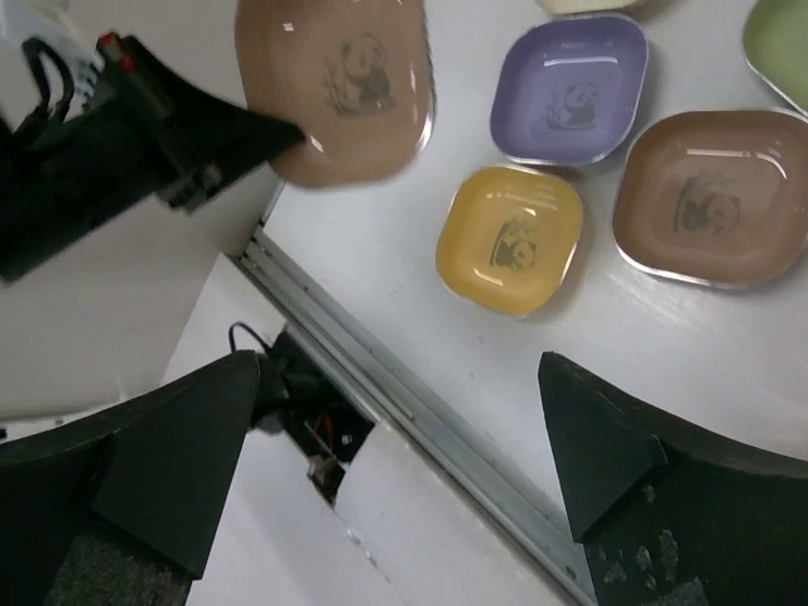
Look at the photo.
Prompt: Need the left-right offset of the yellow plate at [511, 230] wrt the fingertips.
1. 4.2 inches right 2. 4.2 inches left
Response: 1.

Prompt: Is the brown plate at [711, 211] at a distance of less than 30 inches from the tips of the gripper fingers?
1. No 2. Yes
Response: 2.

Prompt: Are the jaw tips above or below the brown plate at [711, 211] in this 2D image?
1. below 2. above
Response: 1.

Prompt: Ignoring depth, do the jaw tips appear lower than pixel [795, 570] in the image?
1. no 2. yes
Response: 1.

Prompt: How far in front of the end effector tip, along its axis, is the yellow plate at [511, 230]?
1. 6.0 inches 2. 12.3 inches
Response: 2.

